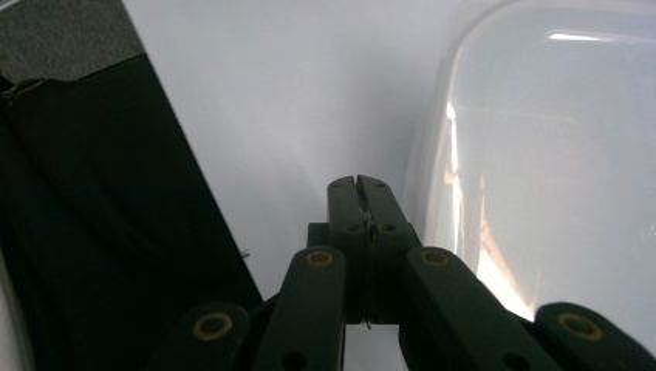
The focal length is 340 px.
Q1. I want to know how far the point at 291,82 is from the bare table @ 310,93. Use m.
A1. 0.011 m

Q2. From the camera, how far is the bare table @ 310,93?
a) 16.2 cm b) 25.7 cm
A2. a) 16.2 cm

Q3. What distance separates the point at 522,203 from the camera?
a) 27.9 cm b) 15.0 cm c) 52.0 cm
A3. b) 15.0 cm

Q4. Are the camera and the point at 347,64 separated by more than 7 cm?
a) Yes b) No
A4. a) Yes

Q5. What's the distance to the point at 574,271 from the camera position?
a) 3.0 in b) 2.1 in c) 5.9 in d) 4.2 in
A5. c) 5.9 in

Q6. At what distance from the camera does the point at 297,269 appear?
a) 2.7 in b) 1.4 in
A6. a) 2.7 in

